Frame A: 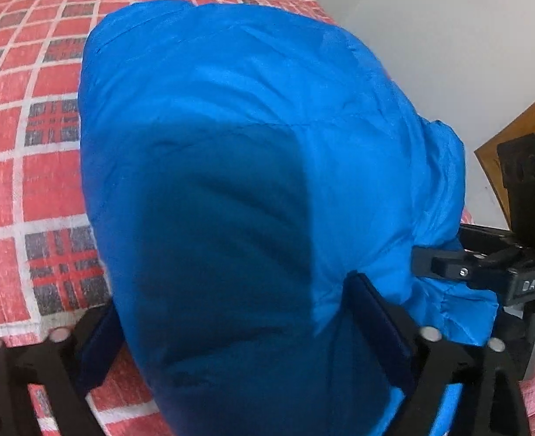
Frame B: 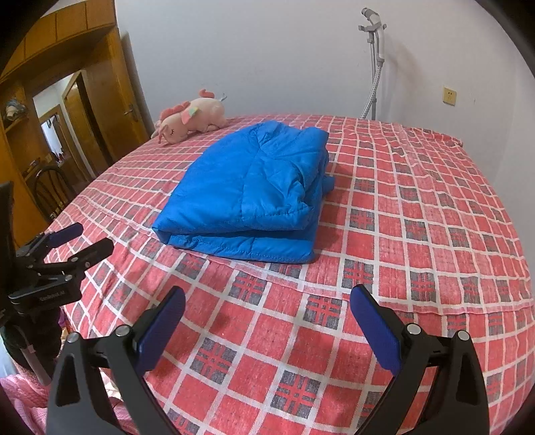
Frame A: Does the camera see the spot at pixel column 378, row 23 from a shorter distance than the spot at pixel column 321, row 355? No
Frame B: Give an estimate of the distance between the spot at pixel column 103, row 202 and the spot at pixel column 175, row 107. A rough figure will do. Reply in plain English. The estimated distance from the spot at pixel column 175, row 107 to the spot at pixel column 103, row 202 is 45 cm.
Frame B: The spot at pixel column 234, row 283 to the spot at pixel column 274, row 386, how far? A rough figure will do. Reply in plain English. The spot at pixel column 234, row 283 and the spot at pixel column 274, row 386 sit about 13 cm from each other.
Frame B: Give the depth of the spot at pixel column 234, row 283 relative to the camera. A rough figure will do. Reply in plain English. The z-distance from the camera to the spot at pixel column 234, row 283 is 25 cm.
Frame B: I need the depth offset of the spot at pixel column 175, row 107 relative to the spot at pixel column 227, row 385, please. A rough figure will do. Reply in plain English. The difference in camera distance, the spot at pixel column 175, row 107 minus the spot at pixel column 227, row 385, is 49 cm.
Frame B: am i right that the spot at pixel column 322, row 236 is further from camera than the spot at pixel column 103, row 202 No
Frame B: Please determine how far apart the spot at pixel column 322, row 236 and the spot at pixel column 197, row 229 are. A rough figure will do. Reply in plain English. The segment joining the spot at pixel column 322, row 236 and the spot at pixel column 197, row 229 has a length of 17 cm.
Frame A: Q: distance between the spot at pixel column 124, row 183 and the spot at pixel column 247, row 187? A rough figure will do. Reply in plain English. The actual distance between the spot at pixel column 124, row 183 and the spot at pixel column 247, row 187 is close to 5 cm.
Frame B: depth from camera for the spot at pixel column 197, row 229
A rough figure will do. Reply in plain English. The z-distance from the camera to the spot at pixel column 197, row 229 is 24 cm.
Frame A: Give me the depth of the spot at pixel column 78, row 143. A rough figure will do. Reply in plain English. In camera coordinates, the spot at pixel column 78, row 143 has a depth of 13 cm.
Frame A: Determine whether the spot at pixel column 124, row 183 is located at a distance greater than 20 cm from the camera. No
